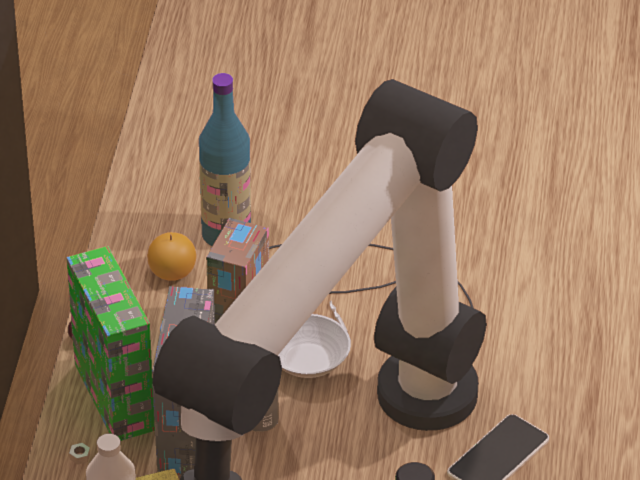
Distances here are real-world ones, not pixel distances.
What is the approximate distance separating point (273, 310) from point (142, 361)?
447 millimetres

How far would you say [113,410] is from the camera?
3909 millimetres

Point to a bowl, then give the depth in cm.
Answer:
(316, 348), 408.7 cm

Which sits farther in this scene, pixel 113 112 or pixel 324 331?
pixel 113 112

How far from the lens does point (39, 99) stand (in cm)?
594.0

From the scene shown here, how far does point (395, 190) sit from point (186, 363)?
359 mm

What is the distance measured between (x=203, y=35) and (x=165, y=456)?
0.98 meters

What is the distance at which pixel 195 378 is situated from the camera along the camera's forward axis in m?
3.43

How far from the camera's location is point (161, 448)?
12.716ft

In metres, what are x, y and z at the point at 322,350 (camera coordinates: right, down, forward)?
(0.004, 0.161, 4.084)

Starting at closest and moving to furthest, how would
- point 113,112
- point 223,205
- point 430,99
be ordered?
1. point 430,99
2. point 223,205
3. point 113,112

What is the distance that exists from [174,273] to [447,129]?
736 mm

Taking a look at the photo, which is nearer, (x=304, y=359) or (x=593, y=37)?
(x=304, y=359)

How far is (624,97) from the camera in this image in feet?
14.81

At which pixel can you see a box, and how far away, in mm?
(111, 343), 3821 mm

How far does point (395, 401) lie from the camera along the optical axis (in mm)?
3967

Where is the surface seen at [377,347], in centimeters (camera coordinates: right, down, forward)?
(8.1, 15.1, 394.0)

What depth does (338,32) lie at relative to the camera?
15.202ft

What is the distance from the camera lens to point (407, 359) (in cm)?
391.6
